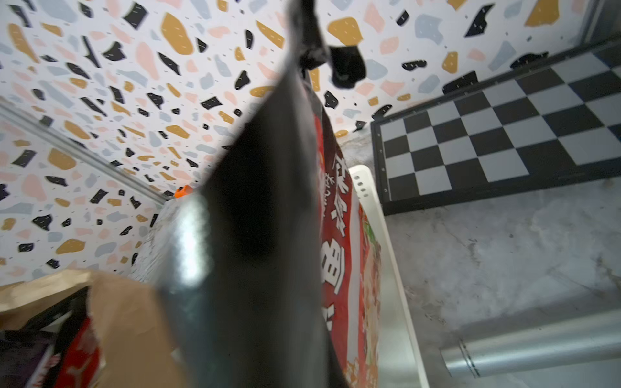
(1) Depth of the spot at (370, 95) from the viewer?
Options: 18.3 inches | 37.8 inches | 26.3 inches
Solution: 18.3 inches
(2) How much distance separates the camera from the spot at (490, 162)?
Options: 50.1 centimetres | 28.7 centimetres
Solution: 28.7 centimetres
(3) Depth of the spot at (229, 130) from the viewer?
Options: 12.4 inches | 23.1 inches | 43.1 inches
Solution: 23.1 inches
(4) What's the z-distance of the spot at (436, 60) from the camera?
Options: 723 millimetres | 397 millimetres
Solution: 397 millimetres
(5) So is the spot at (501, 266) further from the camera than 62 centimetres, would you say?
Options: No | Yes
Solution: No
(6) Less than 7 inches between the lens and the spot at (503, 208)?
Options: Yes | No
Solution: No
